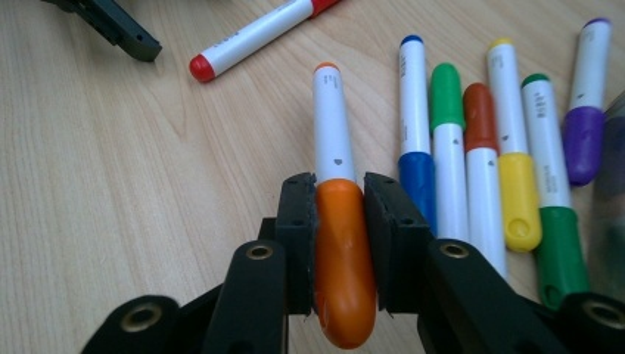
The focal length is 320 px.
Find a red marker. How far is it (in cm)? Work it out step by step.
Location: (248, 40)
Endpoints: (255, 21), (268, 42)
Size in pixels = sqrt((268 - 255)^2 + (42 - 21)^2) = 25 px
Real size ≈ 1.4 cm
Distance = focal length * real size / size in pixels = 320 * 1.4 / 25 = 17.9 cm
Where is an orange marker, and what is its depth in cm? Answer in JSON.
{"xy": [344, 267], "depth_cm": 8.3}
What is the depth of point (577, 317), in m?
0.053
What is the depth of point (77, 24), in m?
0.212
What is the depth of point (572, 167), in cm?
15.9
